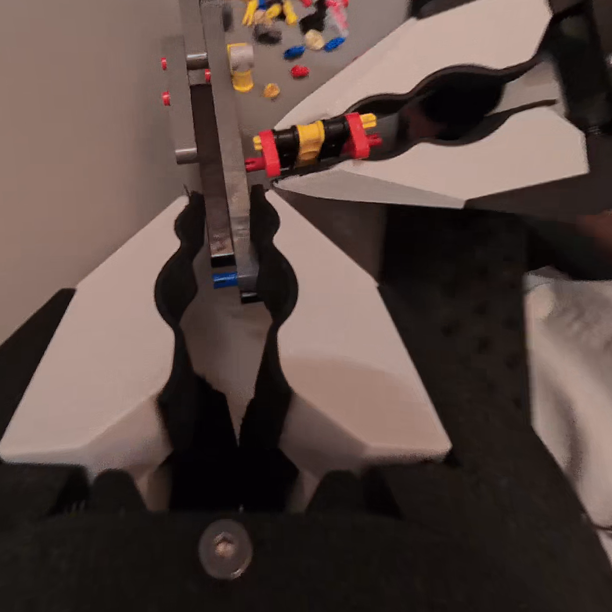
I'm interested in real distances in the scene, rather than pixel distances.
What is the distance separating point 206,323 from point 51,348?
0.102 meters

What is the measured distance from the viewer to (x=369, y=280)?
103 millimetres

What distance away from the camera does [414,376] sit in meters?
0.082

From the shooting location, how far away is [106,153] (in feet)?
0.538

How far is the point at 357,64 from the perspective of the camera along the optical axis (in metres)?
0.142

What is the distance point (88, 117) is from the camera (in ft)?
0.530

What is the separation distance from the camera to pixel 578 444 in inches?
10.77

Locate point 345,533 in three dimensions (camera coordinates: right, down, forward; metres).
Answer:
(0.004, 0.026, 0.057)

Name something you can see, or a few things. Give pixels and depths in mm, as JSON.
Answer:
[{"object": "long grey beam assembly", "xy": [200, 22], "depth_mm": 140}]

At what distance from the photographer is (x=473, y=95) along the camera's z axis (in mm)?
172

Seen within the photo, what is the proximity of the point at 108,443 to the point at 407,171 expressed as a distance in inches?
4.76

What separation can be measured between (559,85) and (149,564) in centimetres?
19.1

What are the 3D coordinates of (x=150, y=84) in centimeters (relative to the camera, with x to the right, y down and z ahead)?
(-7.4, -10.6, 18.3)

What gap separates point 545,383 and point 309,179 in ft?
0.715

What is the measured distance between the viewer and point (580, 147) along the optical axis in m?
0.152
